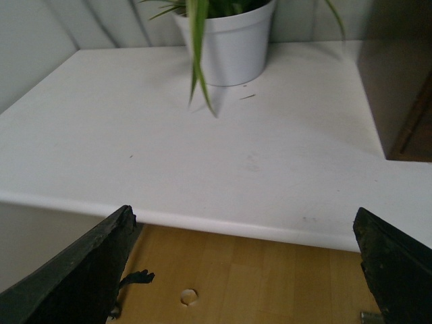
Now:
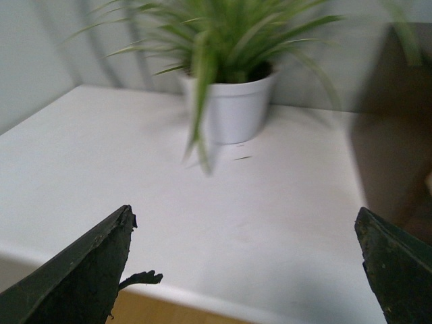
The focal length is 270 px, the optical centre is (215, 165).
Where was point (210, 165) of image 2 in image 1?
[215, 106]
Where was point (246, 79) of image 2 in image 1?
[243, 11]
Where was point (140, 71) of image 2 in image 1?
[137, 25]
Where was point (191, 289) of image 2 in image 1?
[205, 216]
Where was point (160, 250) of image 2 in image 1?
[173, 186]
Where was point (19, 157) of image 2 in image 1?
[33, 122]
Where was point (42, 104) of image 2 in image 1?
[47, 71]
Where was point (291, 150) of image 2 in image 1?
[297, 84]
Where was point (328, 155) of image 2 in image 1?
[335, 85]
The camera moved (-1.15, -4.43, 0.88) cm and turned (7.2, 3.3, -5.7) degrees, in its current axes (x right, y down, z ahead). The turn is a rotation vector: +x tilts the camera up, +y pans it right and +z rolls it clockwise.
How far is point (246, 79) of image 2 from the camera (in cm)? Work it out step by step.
Same point in image 1: (243, 11)
Lens distortion: small
With the camera's turn undone = (243, 11) rotated by (-7.2, -3.3, 5.7) degrees = (239, 56)
Disparity in y = 56 − 79 = -23 px
Pixels from centre = 56 − 165 = -109 px
Depth = (focal length × move down − pixels from centre × move ahead) / disparity = (270 × (-4.43) − (-109) × 0.88) / (-23) = (-1196.1 − (-95.92)) / (-23) = -1100.18 / (-23) = 47.8 cm
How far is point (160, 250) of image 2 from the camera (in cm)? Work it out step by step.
Same point in image 1: (173, 186)
Lens distortion: small
With the camera's turn undone = (173, 186) rotated by (-7.2, -3.3, 5.7) degrees = (152, 216)
Disparity in y = 216 − 250 = -34 px
Pixels from centre = 216 − 165 = 51 px
Depth = (focal length × move down − pixels from centre × move ahead) / disparity = (270 × (-4.43) − 51 × 0.88) / (-34) = (-1196.1 − 44.88) / (-34) = -1240.98 / (-34) = 36.5 cm
